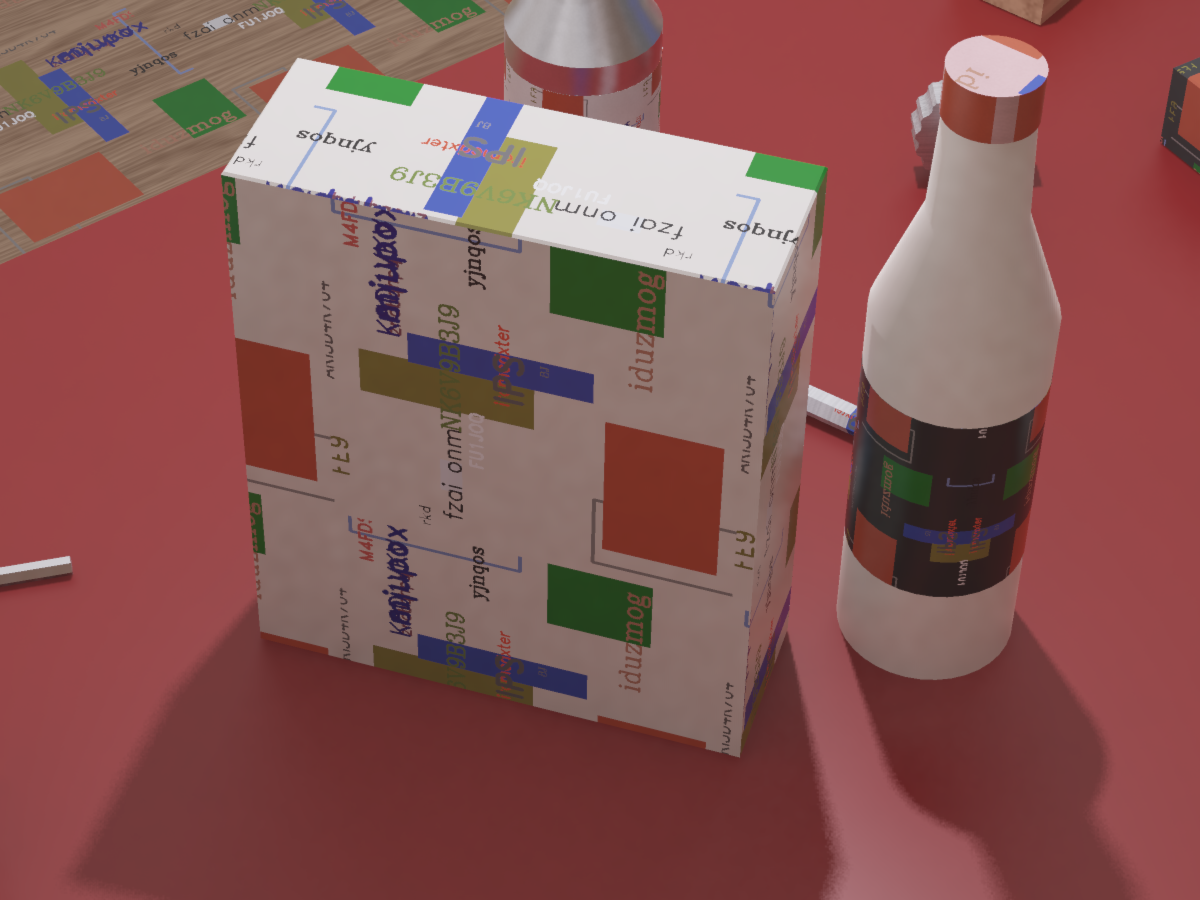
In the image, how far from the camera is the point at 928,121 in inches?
46.96

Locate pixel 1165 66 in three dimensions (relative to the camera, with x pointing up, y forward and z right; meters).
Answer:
(0.160, 1.276, 0.236)

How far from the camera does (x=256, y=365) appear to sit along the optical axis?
3.093ft

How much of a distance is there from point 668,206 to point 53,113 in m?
1.551

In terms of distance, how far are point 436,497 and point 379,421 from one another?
0.107ft

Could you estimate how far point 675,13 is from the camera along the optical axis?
129.7 centimetres

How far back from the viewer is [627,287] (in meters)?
0.875

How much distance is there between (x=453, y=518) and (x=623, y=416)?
0.266ft

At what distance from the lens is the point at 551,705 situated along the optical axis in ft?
3.305

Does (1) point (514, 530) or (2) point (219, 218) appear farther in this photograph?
(2) point (219, 218)

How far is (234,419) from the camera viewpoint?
3.641 ft

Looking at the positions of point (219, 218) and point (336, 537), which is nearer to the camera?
point (336, 537)

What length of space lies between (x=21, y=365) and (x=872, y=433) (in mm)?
342

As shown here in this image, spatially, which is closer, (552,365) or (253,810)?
(552,365)

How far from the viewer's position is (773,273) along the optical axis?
865mm

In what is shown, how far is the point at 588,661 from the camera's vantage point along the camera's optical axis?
38.87 inches

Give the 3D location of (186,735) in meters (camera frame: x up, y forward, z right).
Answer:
(-0.093, 1.000, -0.135)
